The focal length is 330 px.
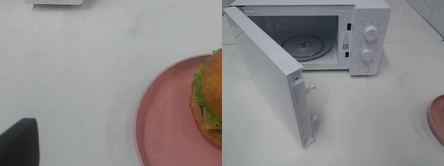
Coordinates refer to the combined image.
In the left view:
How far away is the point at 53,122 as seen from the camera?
41.6cm

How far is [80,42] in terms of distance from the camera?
496mm

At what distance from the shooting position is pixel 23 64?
478 millimetres

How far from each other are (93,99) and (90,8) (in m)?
0.182

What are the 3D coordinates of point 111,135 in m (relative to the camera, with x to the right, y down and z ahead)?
(0.002, 0.061, 0.397)

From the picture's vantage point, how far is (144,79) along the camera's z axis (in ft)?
1.449

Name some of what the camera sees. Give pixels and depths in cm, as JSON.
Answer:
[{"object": "pink plate", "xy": [168, 141], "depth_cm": 37.6}]

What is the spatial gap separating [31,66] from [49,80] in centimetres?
3.9

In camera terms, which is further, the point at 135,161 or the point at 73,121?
the point at 73,121

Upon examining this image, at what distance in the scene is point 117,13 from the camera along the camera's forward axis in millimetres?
529

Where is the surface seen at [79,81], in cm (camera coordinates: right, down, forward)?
(-4.2, -0.2, 45.0)

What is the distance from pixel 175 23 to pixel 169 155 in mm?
219

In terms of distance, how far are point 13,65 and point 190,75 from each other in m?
0.246

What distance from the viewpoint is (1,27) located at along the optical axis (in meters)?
0.531

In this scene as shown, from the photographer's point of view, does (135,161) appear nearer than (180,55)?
Yes

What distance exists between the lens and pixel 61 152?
391mm

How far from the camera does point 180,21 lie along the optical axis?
1.651 ft

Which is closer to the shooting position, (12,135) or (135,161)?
(12,135)
